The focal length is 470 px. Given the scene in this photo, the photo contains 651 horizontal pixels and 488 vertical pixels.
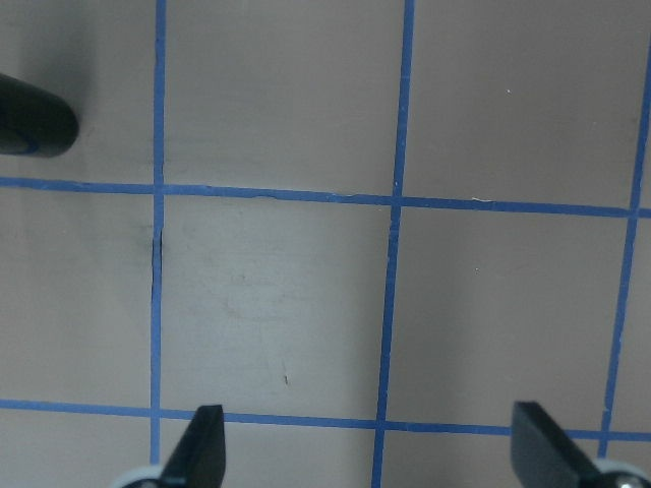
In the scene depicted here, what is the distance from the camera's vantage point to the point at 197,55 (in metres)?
0.460

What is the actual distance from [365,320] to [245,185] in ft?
0.608

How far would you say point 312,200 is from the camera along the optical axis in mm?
475

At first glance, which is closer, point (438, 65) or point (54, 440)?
point (438, 65)

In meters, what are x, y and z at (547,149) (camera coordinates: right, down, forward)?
(0.217, -0.093, 0.469)

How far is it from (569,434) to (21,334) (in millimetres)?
589

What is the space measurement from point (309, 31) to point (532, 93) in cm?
22.7

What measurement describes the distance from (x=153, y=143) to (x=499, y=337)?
0.405 m

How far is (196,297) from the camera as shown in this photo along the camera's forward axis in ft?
1.596

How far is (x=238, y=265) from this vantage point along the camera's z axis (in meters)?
0.483

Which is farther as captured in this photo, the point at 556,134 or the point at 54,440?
the point at 54,440

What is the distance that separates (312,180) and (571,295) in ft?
0.954

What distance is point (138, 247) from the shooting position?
48.1cm

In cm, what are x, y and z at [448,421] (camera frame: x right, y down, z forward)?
(12.6, 19.0, 50.0)

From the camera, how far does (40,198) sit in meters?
0.476

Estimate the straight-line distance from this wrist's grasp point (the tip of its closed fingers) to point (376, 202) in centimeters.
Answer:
33.2

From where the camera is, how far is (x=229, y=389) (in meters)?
0.498

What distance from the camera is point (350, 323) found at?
489mm

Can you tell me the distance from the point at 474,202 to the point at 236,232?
243 millimetres

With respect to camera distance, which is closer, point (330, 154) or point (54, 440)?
point (330, 154)

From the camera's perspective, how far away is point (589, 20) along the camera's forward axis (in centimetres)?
45.5

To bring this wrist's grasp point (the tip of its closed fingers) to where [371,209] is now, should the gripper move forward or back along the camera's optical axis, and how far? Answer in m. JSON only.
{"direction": "forward", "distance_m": 0.315}

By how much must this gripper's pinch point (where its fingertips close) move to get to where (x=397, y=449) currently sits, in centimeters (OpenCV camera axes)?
(6.0, 16.3, 34.4)

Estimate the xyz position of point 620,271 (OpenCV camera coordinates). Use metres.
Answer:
(0.299, 0.030, 0.482)

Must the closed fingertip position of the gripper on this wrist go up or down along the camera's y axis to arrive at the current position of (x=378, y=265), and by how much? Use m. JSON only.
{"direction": "up", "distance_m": 0.035}
